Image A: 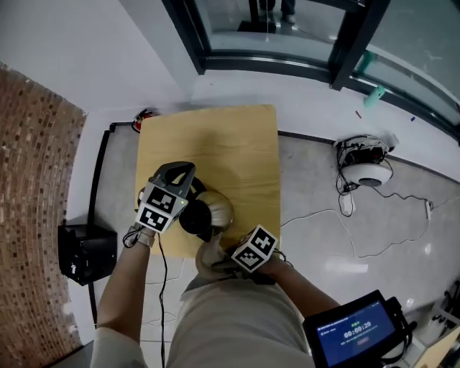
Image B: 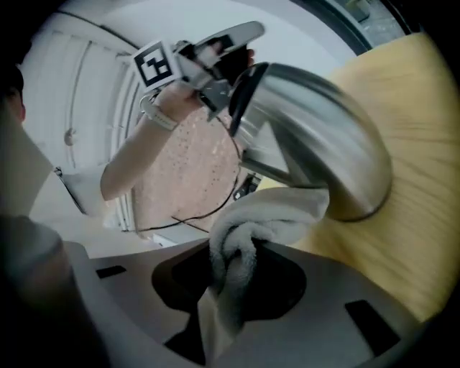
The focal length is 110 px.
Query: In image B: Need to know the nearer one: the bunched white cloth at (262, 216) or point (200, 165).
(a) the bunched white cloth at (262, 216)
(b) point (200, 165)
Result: (a)
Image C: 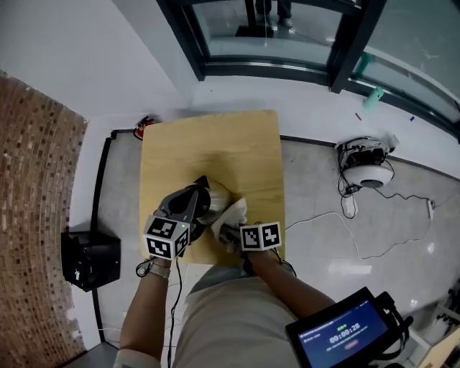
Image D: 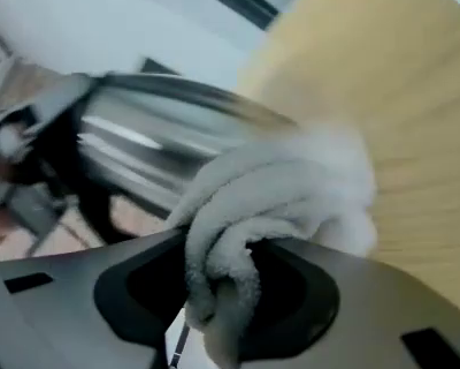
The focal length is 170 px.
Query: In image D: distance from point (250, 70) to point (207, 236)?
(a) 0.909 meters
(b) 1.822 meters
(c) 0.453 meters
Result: (c)
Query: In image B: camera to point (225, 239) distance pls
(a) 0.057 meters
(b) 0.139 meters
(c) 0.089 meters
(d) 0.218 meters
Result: (c)
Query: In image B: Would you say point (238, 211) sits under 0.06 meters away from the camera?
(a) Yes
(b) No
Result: (b)
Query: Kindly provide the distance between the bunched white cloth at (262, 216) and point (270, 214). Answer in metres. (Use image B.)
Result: 0.008 meters
